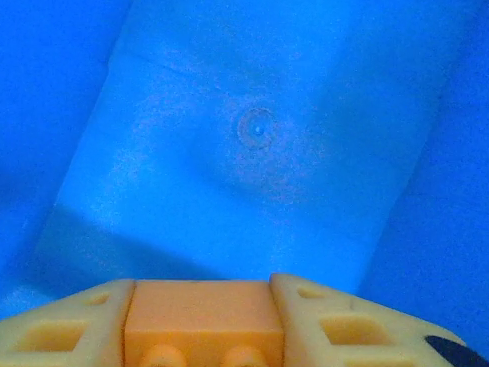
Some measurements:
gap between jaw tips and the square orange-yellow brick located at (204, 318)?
17 mm

